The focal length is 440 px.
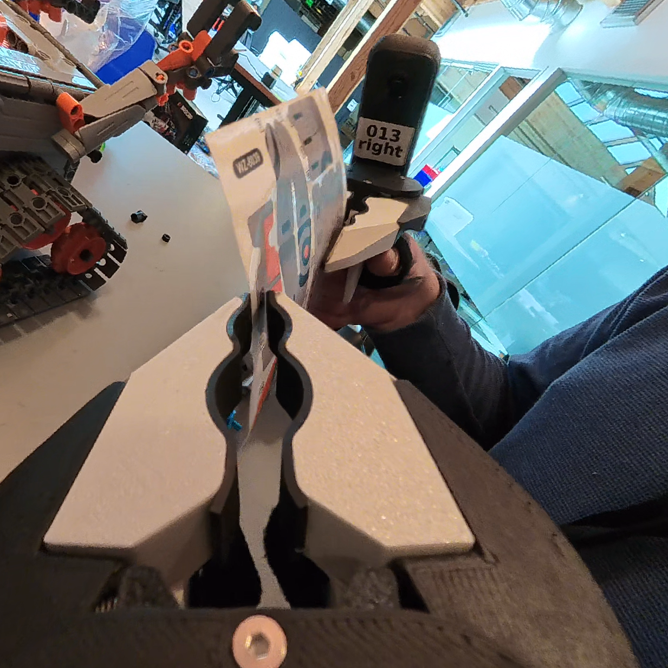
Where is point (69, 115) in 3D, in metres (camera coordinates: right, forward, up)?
(-0.119, 0.180, 0.098)

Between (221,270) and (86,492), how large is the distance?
1.254ft

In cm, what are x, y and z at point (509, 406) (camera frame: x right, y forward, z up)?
(16.6, 46.7, -7.3)

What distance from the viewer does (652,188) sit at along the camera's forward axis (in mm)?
3826

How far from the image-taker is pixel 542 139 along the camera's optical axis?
4211mm

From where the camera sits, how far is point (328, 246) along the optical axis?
0.721 feet

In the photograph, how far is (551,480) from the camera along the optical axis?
29.6 centimetres

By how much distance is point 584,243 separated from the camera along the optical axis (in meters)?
2.766

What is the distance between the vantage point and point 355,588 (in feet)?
0.191

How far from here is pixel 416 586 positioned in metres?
0.061

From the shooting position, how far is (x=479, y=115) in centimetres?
497.4

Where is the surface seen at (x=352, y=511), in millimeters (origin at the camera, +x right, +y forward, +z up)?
(2, 69, -28)

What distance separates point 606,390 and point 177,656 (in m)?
0.333

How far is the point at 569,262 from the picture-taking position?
277.1 cm
